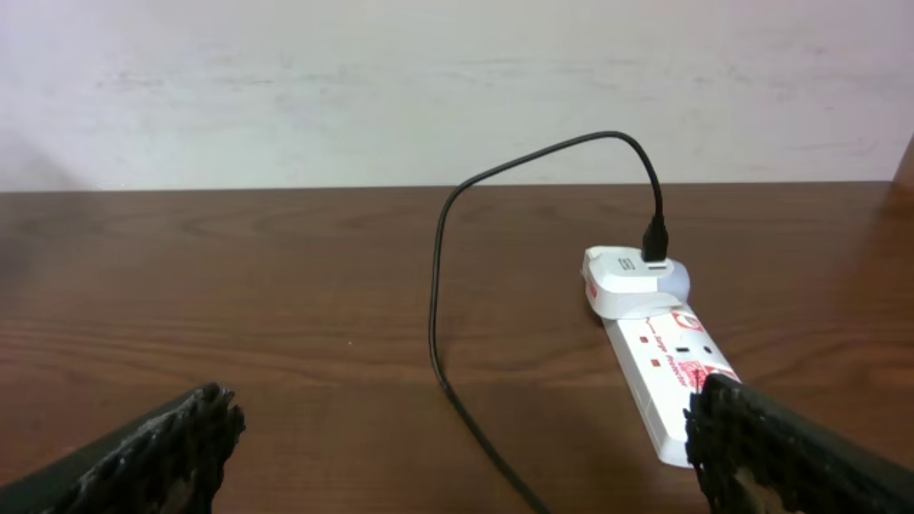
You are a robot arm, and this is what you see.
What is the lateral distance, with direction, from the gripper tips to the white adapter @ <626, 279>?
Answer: 12.2 centimetres to the right
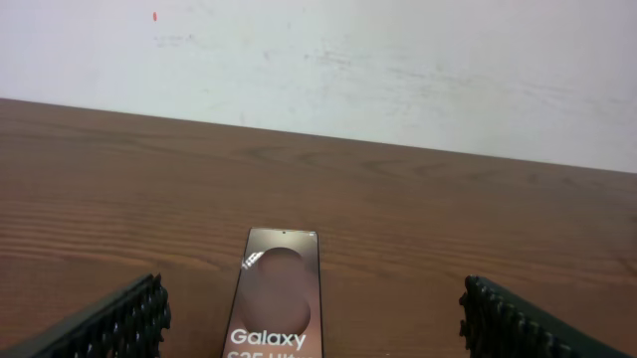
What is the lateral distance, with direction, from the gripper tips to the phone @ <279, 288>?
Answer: 3.9 centimetres to the left
